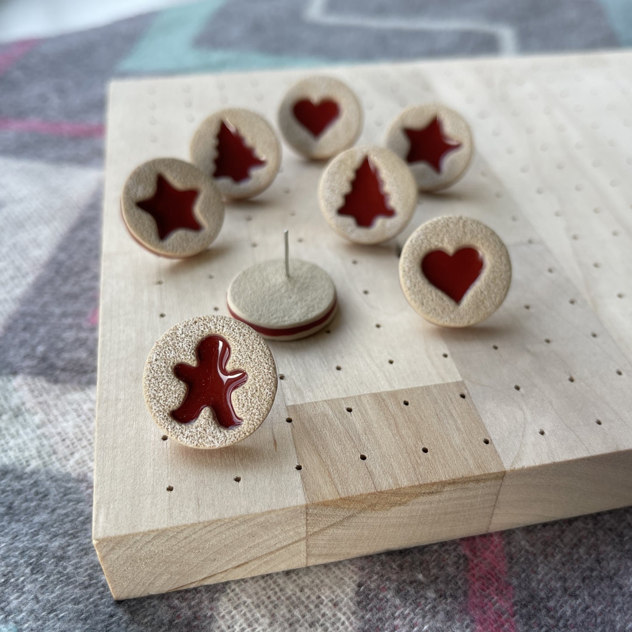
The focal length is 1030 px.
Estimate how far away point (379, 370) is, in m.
0.138
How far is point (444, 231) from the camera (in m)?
0.142
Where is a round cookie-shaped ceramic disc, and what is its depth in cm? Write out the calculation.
Location: (210, 382)
Endpoints: (157, 423), (263, 340)
Span in pixels = sqrt((263 - 157)^2 + (423 - 340)^2) = 135 px
Actual span ≈ 1.7 cm
Distance = focal length * actual span / span in pixels = 1030 * 1.7 / 135 = 13.0 cm
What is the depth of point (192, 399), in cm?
12.8
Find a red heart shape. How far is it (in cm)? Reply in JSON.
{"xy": [452, 271], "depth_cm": 14.2}
